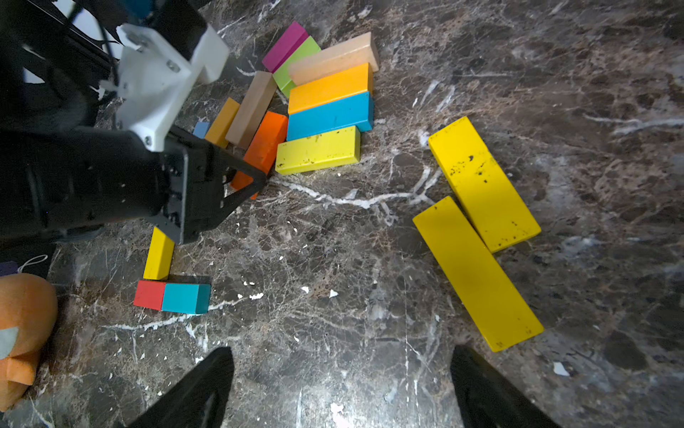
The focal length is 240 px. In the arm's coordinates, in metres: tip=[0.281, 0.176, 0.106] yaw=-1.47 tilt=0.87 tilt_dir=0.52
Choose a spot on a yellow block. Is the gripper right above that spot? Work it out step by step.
Yellow block: at (504, 318)
Going straight down, the gripper lands at: (396, 331)
Error right in the picture ≈ 0.067 m
Error up in the picture ≈ 0.011 m
Picture right, in the arm's axes = (cos(yaw), sin(yaw)) = (cos(-1.47), sin(-1.47)) = (0.101, -0.995)
Picture up, in the arm's axes = (-sin(yaw), cos(yaw)) = (0.995, 0.101)
Move = error right · picture right + error up · picture up = 0.067 · (0.101, -0.995) + 0.011 · (0.995, 0.101) = (0.018, -0.066) m
Goal = tip + move = (0.281, 0.176) + (0.018, -0.066) = (0.299, 0.110) m
Distance to move = √(0.018² + (-0.066)²) = 0.068 m
Lined up (within 0.02 m)? 0.068 ≥ 0.02, so no
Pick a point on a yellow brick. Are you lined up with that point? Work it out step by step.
Yellow brick: at (331, 149)
Going straight down, the gripper lands at: (396, 331)
Error right in the picture ≈ -0.047 m
Error up in the picture ≈ 0.145 m
Picture right, in the arm's axes = (cos(yaw), sin(yaw)) = (cos(-1.47), sin(-1.47)) = (0.101, -0.995)
Picture up, in the arm's axes = (-sin(yaw), cos(yaw)) = (0.995, 0.101)
Move = error right · picture right + error up · picture up = -0.047 · (0.101, -0.995) + 0.145 · (0.995, 0.101) = (0.140, 0.061) m
Goal = tip + move = (0.281, 0.176) + (0.140, 0.061) = (0.421, 0.237) m
Distance to move = √(0.140² + 0.061²) = 0.153 m
Lined up (within 0.02 m)? 0.153 ≥ 0.02, so no
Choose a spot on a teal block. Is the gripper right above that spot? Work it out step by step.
Teal block: at (186, 297)
Going straight down, the gripper lands at: (396, 331)
Error right in the picture ≈ -0.224 m
Error up in the picture ≈ 0.022 m
Picture right, in the arm's axes = (cos(yaw), sin(yaw)) = (cos(-1.47), sin(-1.47)) = (0.101, -0.995)
Picture up, in the arm's axes = (-sin(yaw), cos(yaw)) = (0.995, 0.101)
Move = error right · picture right + error up · picture up = -0.224 · (0.101, -0.995) + 0.022 · (0.995, 0.101) = (-0.001, 0.225) m
Goal = tip + move = (0.281, 0.176) + (-0.001, 0.225) = (0.280, 0.401) m
Distance to move = √((-0.001)² + 0.225²) = 0.225 m
Lined up (within 0.02 m)? 0.225 ≥ 0.02, so no
